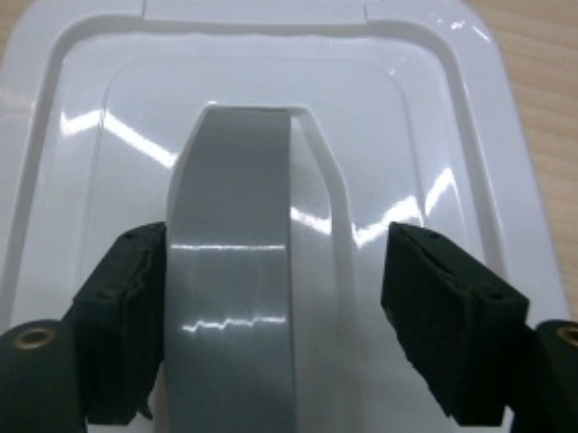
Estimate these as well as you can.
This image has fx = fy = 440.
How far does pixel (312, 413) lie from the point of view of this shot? 11.8 cm
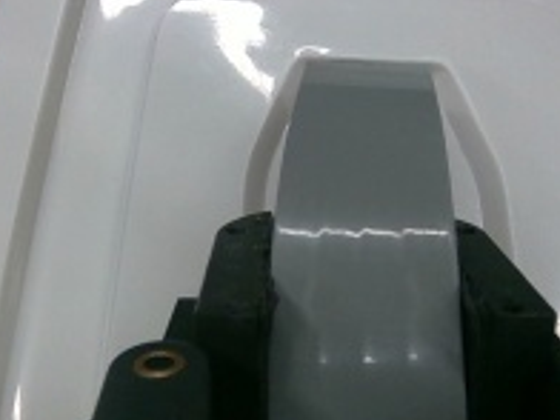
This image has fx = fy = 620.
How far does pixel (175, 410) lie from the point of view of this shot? 6.2 cm
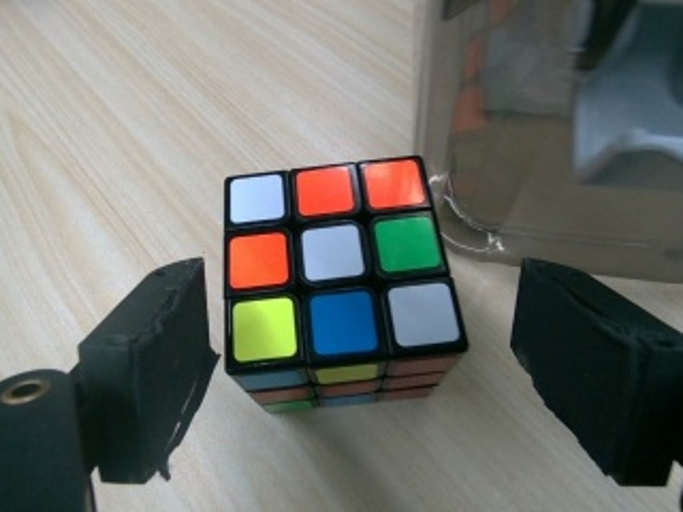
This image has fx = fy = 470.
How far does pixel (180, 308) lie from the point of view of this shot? 8.0 cm
